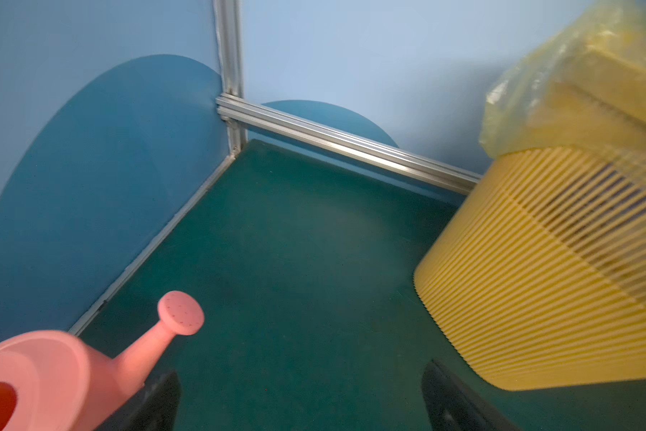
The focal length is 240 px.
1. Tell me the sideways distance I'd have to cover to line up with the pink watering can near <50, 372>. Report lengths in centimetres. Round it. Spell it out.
Left by nineteen centimetres.
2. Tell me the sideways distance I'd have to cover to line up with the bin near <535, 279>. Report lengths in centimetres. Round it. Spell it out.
Right by twenty-two centimetres.
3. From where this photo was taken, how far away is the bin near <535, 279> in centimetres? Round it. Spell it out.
Twenty-two centimetres.
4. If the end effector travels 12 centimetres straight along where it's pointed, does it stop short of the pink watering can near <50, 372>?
No.
